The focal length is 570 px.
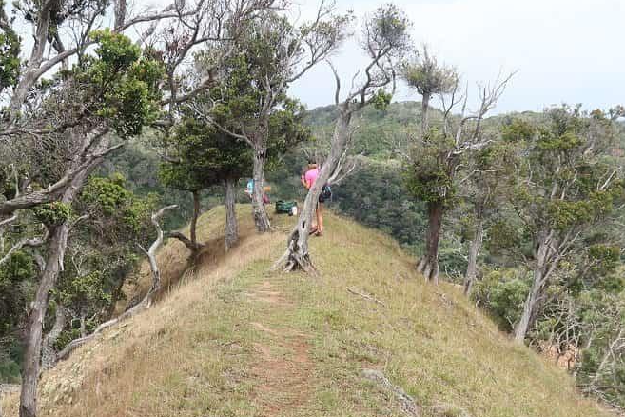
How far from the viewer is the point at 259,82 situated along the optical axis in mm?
24509

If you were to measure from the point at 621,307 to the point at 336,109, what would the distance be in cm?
1739

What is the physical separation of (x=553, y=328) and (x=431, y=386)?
20.6m

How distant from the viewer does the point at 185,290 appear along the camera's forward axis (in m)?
19.6

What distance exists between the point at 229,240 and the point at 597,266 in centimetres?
1621

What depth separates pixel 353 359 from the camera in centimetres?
1167

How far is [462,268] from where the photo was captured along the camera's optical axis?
135 feet

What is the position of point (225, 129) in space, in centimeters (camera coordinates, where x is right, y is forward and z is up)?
(-373, 2422, 314)

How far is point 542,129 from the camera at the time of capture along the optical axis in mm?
24749

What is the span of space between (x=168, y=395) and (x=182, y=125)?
17.6 metres

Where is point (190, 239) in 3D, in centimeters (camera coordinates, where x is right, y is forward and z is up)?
(-646, 2947, -173)

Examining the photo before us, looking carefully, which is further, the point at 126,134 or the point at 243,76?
the point at 243,76

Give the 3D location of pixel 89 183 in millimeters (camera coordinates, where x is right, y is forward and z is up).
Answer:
(-5775, 14419, 598)

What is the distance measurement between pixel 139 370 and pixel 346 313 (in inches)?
211

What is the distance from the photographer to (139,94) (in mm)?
9105

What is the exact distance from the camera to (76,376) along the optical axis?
14.1 metres

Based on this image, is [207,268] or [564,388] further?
[207,268]

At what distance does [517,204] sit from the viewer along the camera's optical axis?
80.1ft

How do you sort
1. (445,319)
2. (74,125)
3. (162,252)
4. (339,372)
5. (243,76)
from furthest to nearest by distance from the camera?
(162,252)
(243,76)
(445,319)
(339,372)
(74,125)

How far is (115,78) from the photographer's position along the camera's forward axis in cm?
906

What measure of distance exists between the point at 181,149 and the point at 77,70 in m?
16.4

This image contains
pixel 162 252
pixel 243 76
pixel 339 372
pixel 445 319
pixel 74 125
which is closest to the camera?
pixel 74 125
